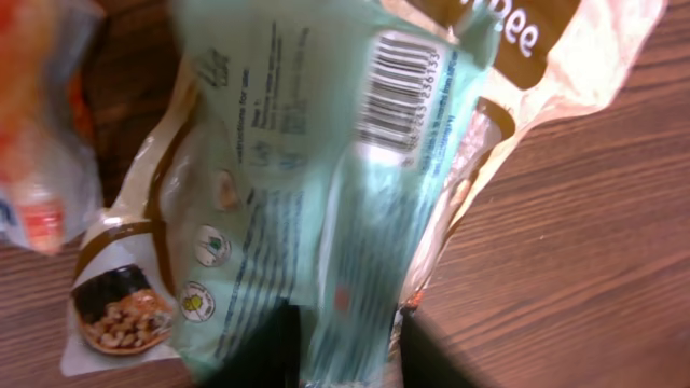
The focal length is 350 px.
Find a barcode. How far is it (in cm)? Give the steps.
Position in the image: (405, 63)
Opposite edges: (379, 160), (413, 36)
Size in the image = sqrt((413 - 379)^2 + (160 - 36)^2) = 129 px
Actual size: about 3.0 cm
Depth = focal length * actual size / size in the image = 350 * 3.0 / 129 = 8.1 cm
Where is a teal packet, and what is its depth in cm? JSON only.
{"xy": [339, 89], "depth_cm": 8.3}
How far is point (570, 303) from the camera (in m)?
0.224
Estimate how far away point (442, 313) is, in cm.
20.4
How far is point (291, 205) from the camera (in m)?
0.090
